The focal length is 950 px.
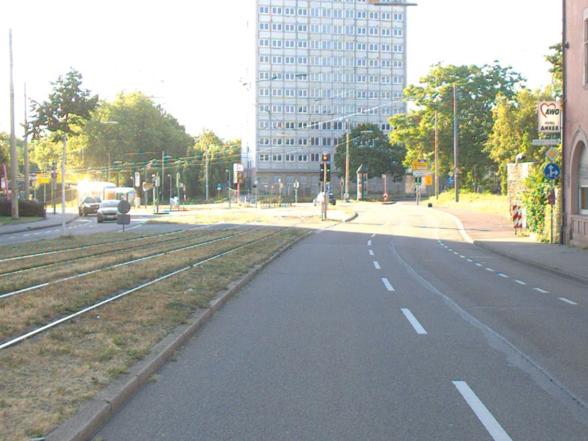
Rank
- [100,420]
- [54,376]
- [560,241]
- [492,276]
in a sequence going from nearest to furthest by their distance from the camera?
[100,420]
[54,376]
[492,276]
[560,241]

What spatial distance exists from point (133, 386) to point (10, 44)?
56.9m

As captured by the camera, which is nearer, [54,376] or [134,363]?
[54,376]

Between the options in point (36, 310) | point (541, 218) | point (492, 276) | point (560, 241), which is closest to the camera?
point (36, 310)

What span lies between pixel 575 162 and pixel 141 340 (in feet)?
86.9

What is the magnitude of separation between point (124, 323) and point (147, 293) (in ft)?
10.9

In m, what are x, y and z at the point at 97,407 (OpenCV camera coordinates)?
(-1.38, 1.26, 6.79)

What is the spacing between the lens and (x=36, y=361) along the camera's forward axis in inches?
327

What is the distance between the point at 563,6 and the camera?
3418 centimetres

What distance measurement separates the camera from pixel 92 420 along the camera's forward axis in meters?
6.41

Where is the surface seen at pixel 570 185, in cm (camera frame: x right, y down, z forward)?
(992, -120, 3368)

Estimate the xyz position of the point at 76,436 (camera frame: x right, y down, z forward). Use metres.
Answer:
(-1.37, 1.30, 6.08)

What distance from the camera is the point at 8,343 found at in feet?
30.8

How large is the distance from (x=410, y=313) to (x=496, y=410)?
262 inches

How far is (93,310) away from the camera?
39.5ft

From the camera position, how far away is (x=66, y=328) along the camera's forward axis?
1053 cm

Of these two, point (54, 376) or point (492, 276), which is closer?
point (54, 376)

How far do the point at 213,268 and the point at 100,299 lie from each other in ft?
21.7

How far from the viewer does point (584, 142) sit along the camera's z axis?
3154 cm

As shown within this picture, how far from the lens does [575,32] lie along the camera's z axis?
107ft

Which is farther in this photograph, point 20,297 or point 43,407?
point 20,297

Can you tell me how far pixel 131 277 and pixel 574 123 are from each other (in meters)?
20.6

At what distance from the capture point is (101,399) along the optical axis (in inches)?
280
